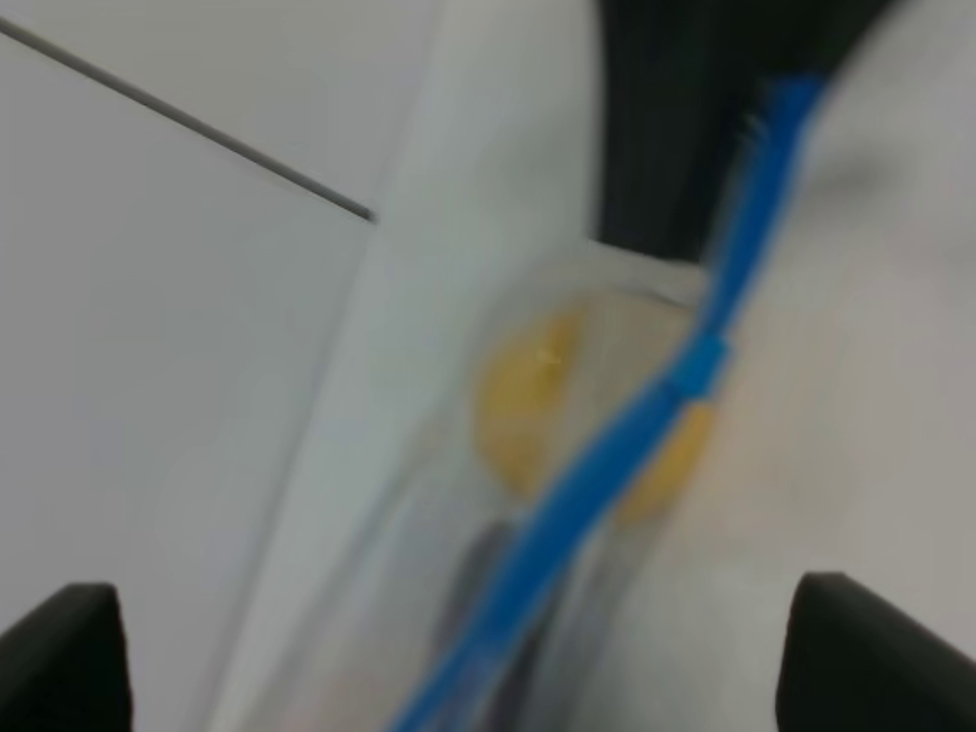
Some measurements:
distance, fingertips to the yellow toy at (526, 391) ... 13.4 in
